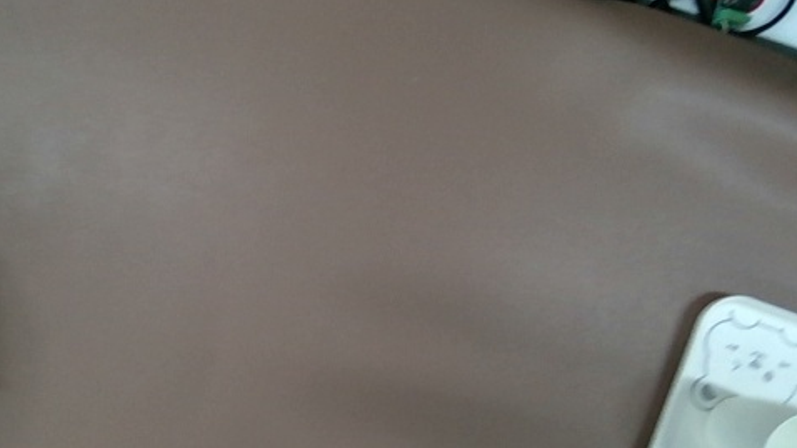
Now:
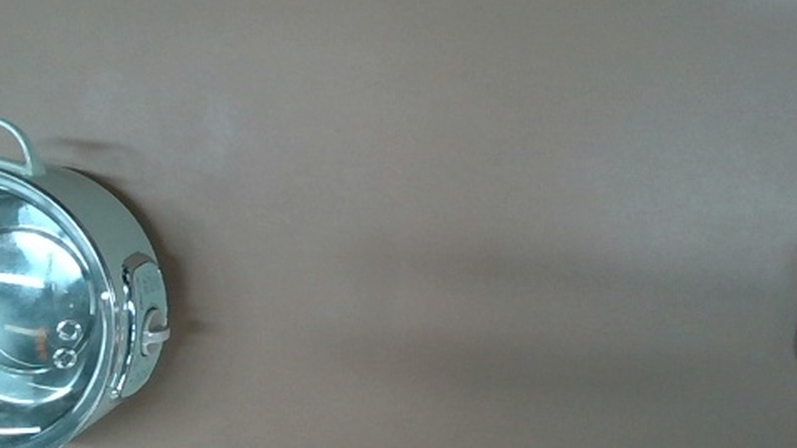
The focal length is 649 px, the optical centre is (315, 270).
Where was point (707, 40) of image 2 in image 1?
[576, 162]
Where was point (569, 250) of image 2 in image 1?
[406, 357]
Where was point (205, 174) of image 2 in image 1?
[19, 209]
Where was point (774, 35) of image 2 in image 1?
[640, 170]
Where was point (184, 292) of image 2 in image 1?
out of view
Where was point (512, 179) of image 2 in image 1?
[357, 271]
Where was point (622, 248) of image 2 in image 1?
[461, 364]
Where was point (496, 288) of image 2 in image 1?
[322, 386]
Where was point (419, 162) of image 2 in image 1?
[259, 236]
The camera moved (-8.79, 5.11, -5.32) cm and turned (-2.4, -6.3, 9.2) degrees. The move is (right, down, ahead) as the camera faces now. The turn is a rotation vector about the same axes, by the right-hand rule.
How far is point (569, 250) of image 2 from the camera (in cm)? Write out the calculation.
In image 1: (406, 357)
Lens distortion: small
Corrected for the turn = (406, 357) rotated by (2.4, 6.3, -9.2) degrees = (490, 310)
Parallax in x = 490 − 569 = -79 px
Pixels from centre = 490 − 315 = 175 px
Depth = (focal length × move right − pixels from centre × move ahead) / parallax = (649 × (-8.79) − 175 × (-5.32)) / (-79) = (-5704.71 − (-931)) / (-79) = -4773.71 / (-79) = 60.4 cm
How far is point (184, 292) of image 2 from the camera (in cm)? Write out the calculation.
In image 1: out of view, so can't triangulate
Depth ≈ 61.5 cm
